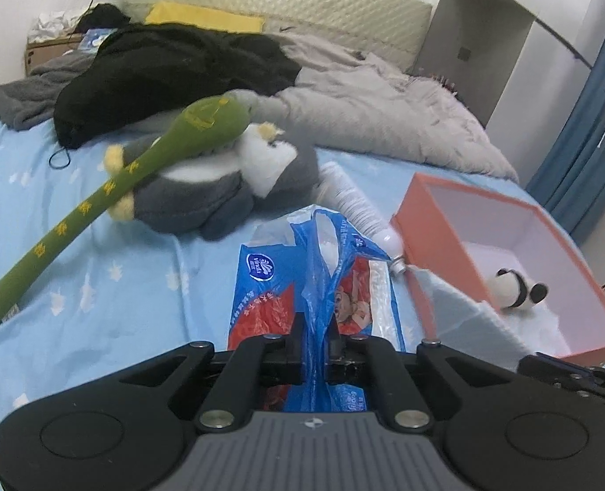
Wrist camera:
**Question:** At what distance from the camera does the grey penguin plush @ <224, 188> appear? Roughly is fine. Tell me briefly.
**Answer:** Depth: 42 centimetres.

**Question:** Tell me if point <277, 31> is nearer to the camera than 75 centimetres. True or false?
**Answer:** false

**Question:** Of the two, the bed @ <73, 276> and the tissue pack @ <316, 294>, which is closest to the camera? Answer in a sentence.
**Answer:** The tissue pack is nearer the lens.

**Question:** Of point <458, 49> and point <262, 89>, which sits deeper in the scene? Answer in a sentence.
**Answer:** It would be point <458, 49>.

**Question:** What is the direct line distance between the bed @ <73, 276> and the tissue pack @ <316, 294>? Roughly is fine. Answer in a sentence.
**Answer:** It comes to 33 centimetres.

**Question:** i need the depth for the long green plush @ <96, 205>
Roughly is fine. Answer in a sentence.
**Answer:** The camera is 32 centimetres from the long green plush @ <96, 205>.

**Question:** How far from the camera would you say point <416, 366> is? Roughly is fine. Tell me briefly.
**Answer:** Close to 9 centimetres.

**Question:** how much farther is point <134, 271> compared to point <246, 310>
Roughly is fine. Tell me briefly.
**Answer:** Around 21 centimetres, I think.

